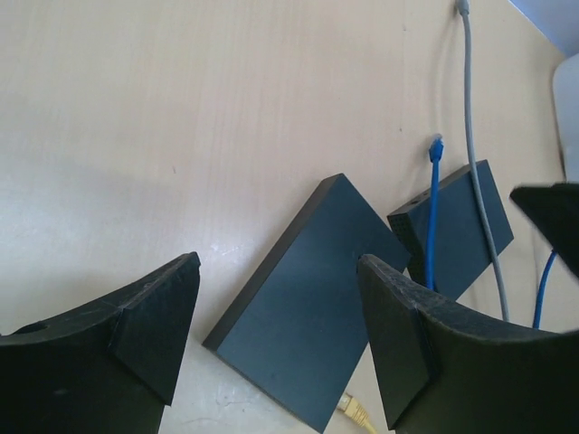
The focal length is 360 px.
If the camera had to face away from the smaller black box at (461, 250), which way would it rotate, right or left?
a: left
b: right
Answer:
a
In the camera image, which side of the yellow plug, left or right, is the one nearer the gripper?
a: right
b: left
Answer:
b
